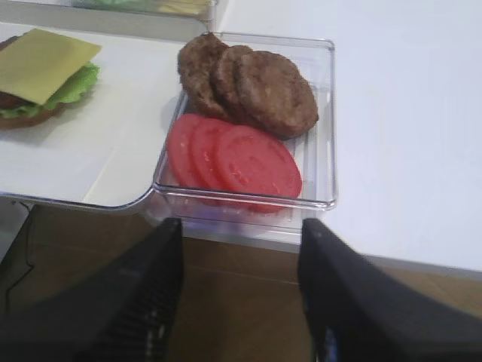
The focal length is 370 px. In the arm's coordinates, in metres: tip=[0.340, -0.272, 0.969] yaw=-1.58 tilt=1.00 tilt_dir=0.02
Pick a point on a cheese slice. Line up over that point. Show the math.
Cheese slice: at (38, 63)
Going straight down, the gripper lands at: (252, 340)
Offset right in the picture ≈ -0.191 m
Offset up in the picture ≈ 0.226 m
Picture right, in the arm's axes = (cos(yaw), sin(yaw)) = (cos(-1.58), sin(-1.58)) = (-0.009, -1.000)
Picture up, in the arm's axes = (-sin(yaw), cos(yaw)) = (1.000, -0.009)
Move = offset right * picture right + offset up * picture up = -0.191 * (-0.009, -1.000) + 0.226 * (1.000, -0.009) = (0.228, 0.189) m
Target = tip + move = (0.340, -0.272) + (0.228, 0.189) = (0.568, -0.083) m
Distance to move = sqrt(0.228^2 + 0.189^2) = 0.296 m
Already lined up (within 0.02 m)? 0.296 >= 0.02, so no
